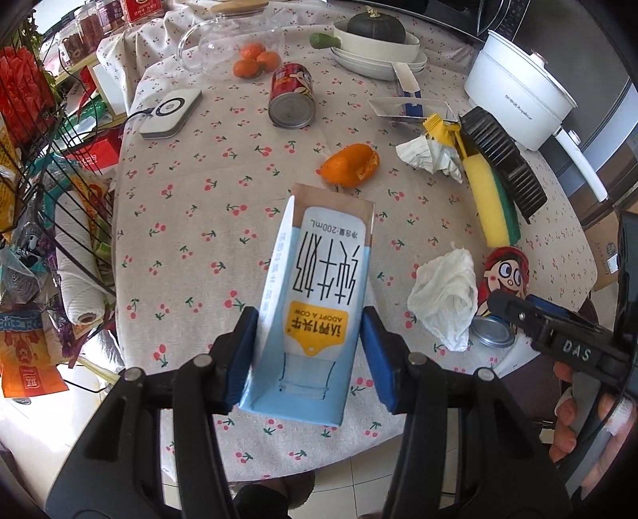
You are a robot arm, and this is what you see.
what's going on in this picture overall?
a gripper with two dark jaws is reaching toward a blue and white carton on a table with a cherry-print cover. around it are a can, an orange item, a sponge, crumpled white material, bowls and a white pot. a wire rack full of packages is on the left, and part of someone's hand shows on the right.
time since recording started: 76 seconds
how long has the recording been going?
it's been going for 76 seconds.
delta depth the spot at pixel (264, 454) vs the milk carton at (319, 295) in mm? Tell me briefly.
Roughly 21 mm farther from the camera.
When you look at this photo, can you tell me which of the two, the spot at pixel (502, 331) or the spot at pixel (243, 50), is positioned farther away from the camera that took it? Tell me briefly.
The farther one is the spot at pixel (243, 50).
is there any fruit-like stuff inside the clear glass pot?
yes, some orange round ones
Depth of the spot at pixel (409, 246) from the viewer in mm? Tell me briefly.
Looks like 208 mm.
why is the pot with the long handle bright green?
the pot with the long handle is actually white, not green.
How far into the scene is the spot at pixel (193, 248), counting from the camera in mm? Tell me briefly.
It's roughly 188 mm from the lens.
